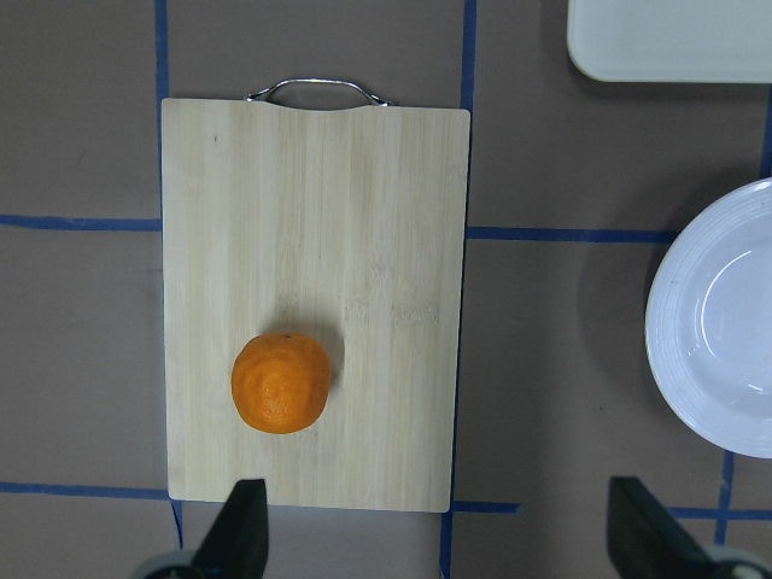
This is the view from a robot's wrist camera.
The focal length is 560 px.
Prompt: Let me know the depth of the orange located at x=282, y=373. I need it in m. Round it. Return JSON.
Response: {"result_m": 0.40}

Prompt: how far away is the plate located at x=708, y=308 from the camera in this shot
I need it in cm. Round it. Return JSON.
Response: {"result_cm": 45}

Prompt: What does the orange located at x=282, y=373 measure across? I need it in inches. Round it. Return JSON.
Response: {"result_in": 3}

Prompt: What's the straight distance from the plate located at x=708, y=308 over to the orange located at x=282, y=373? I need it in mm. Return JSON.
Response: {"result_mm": 341}

